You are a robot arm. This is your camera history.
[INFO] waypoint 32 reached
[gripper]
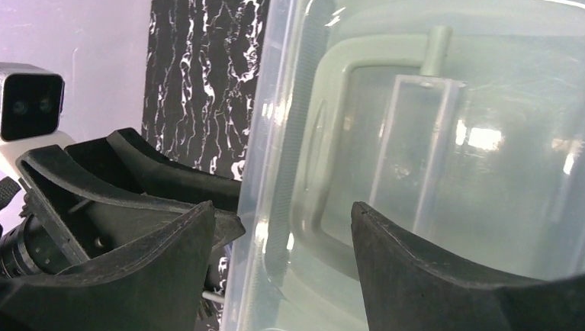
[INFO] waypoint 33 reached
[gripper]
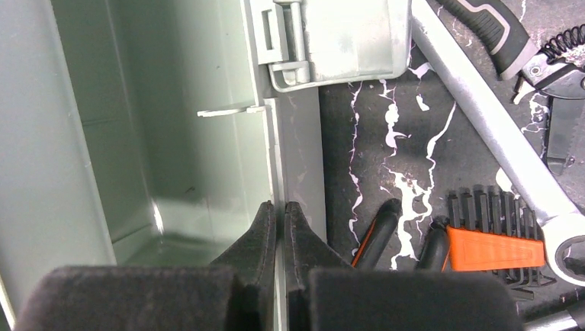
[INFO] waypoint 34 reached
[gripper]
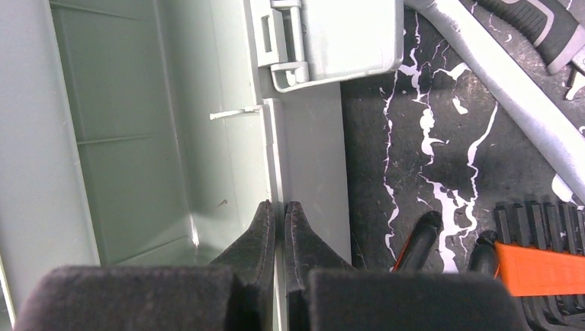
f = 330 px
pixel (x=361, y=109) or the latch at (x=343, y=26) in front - the latch at (x=343, y=26)
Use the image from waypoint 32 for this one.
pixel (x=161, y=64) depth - 584 millimetres
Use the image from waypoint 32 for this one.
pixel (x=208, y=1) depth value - 513 millimetres
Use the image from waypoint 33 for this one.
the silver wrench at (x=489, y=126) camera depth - 192 millimetres
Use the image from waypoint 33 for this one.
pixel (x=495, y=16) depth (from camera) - 175 millimetres
